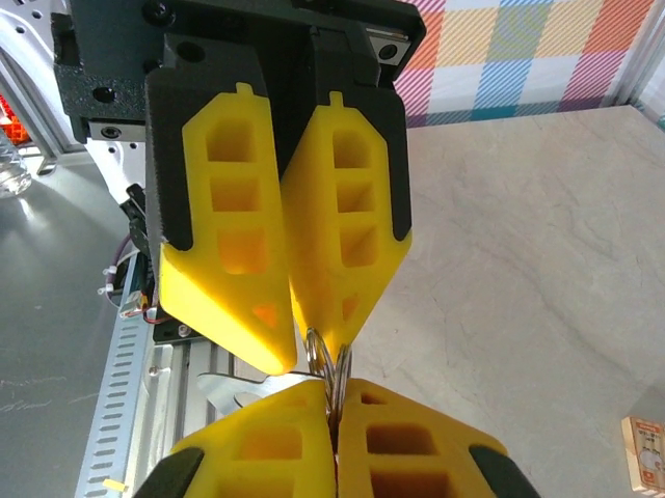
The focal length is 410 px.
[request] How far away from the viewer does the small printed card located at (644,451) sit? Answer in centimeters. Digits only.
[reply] 34.5
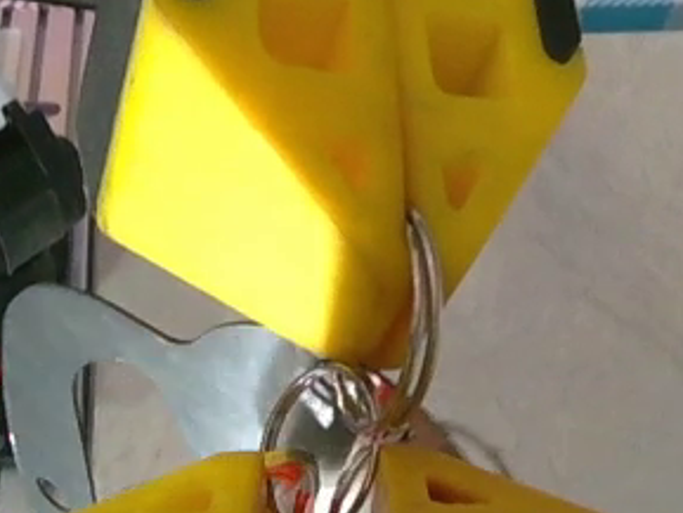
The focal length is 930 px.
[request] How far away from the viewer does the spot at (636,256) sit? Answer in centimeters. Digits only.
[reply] 63.5
